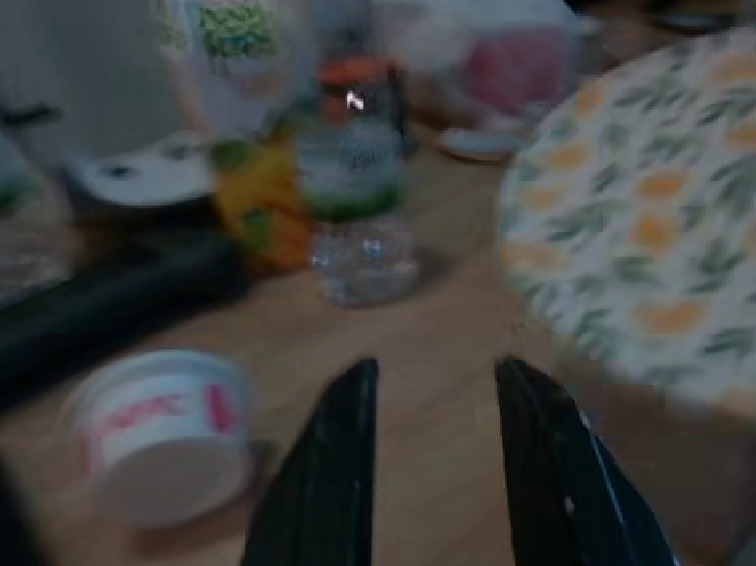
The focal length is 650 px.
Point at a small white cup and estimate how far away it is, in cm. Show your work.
Pixel: (163, 434)
Endpoints: (85, 470), (250, 398)
Span in pixels = √((250 − 85)² + (470 − 398)²) = 180 px
Real span ≈ 6.4 cm
Distance = focal length × real span ÷ span in pixels = 650 × 6.4 ÷ 180 = 23.1 cm
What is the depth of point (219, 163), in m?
0.375
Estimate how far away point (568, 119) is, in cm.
23.9
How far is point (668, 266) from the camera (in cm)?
18.5
